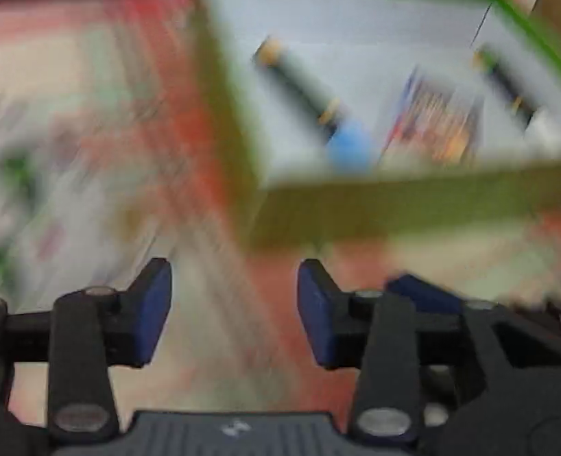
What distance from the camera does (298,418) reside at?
66mm

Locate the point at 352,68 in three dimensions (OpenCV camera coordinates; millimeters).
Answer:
(56, -119, 373)

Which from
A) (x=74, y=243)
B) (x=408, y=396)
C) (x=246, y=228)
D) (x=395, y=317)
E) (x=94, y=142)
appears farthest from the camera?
(x=94, y=142)

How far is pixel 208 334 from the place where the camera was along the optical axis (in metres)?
0.221

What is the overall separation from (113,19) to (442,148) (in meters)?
0.268

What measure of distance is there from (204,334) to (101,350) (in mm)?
144

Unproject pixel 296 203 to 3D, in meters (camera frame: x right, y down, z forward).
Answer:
(0.007, -0.011, 0.230)

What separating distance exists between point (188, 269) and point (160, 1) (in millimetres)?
269

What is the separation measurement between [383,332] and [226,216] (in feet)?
0.596

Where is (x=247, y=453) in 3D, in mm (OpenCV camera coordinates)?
(-4, 28, 59)

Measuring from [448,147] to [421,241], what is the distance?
0.083m

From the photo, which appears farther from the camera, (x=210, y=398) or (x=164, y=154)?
(x=164, y=154)

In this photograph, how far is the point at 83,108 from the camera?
0.961 ft

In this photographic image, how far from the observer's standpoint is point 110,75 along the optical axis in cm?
31.7

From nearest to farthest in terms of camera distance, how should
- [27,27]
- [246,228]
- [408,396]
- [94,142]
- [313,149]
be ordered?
1. [408,396]
2. [246,228]
3. [94,142]
4. [313,149]
5. [27,27]

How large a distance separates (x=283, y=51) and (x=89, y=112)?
0.156 meters

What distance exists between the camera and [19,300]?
0.614 ft

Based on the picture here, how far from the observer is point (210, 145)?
0.967 feet

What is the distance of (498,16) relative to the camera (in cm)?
40.0

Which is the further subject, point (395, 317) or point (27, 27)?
point (27, 27)

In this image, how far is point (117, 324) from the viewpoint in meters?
0.099

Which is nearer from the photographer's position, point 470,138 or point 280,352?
point 280,352

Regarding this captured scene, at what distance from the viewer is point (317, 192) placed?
0.227 metres
